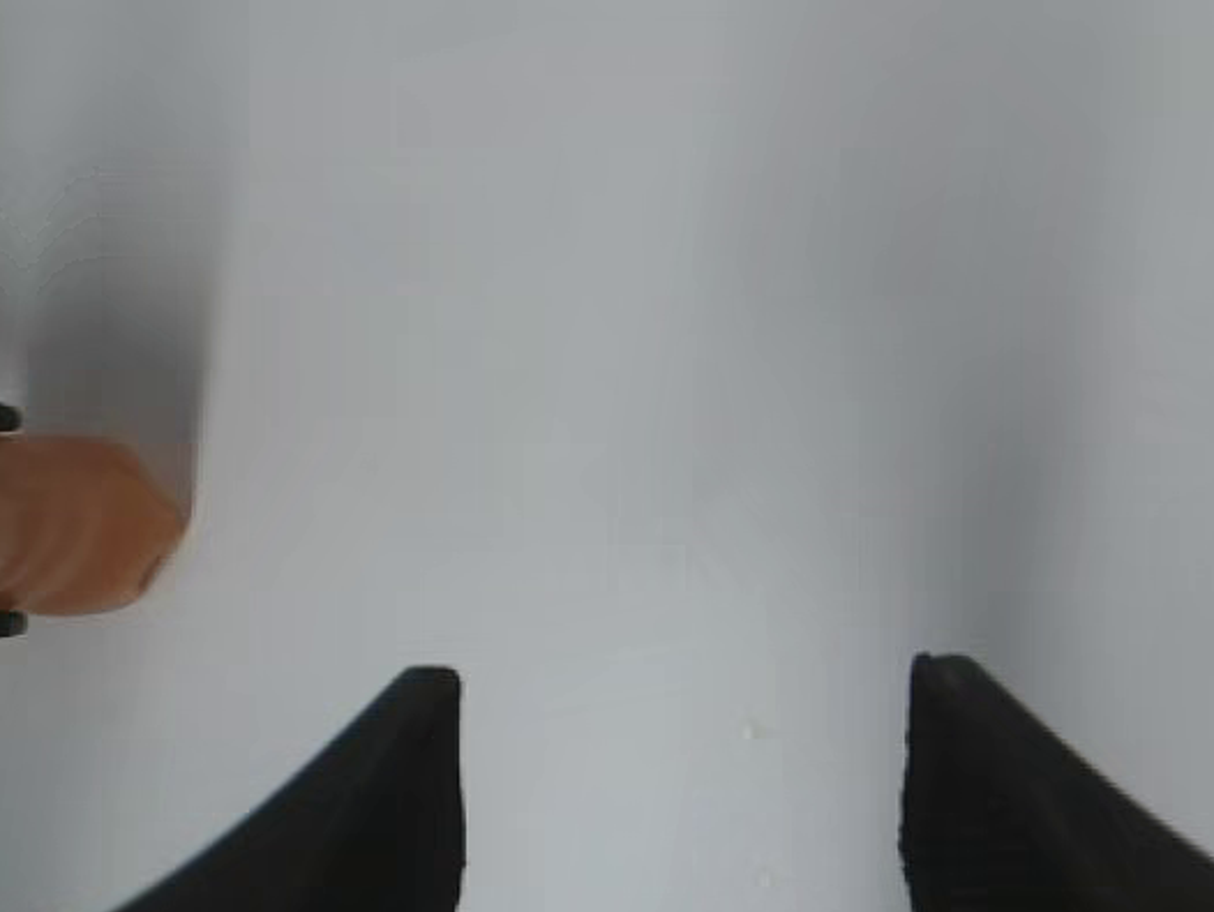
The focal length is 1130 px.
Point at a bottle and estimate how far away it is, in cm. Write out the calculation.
Pixel: (58, 527)
Edge pixels: (71, 437), (71, 615)
Apparent size = 615 - 437 = 178 px
Physical size ~ 5.9 cm
Depth = focal length * physical size / apparent size = 1130 * 5.9 / 178 = 37.5 cm
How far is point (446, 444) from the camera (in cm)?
39.7
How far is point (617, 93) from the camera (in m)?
0.393
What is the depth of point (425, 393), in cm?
39.7
